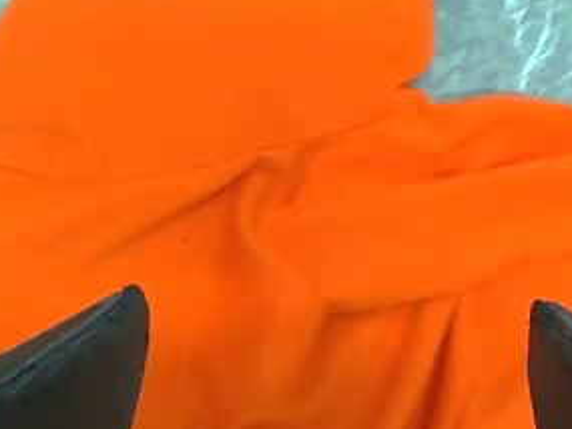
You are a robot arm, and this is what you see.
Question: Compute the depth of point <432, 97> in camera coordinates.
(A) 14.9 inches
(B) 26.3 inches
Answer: (A)

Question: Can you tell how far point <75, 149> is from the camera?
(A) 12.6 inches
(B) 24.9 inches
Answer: (A)

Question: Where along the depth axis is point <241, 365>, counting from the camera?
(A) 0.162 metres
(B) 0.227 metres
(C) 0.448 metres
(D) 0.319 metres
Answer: (D)

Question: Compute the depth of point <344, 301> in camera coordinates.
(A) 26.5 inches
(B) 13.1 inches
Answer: (B)

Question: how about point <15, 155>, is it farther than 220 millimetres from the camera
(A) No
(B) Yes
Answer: (B)

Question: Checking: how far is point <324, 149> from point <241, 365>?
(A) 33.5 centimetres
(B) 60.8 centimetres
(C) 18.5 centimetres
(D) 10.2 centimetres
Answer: (D)

